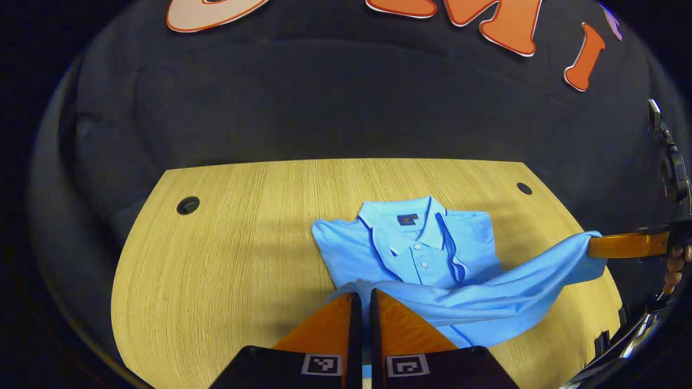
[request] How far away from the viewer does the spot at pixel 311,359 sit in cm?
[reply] From the viewpoint of this photo, the spot at pixel 311,359 is 6.2 cm away.
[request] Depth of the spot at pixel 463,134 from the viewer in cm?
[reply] Along the camera's viewing axis, the spot at pixel 463,134 is 47.9 cm out.
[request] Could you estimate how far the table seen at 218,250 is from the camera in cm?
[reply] In this image, the depth of the table seen at 218,250 is roughly 32.4 cm.
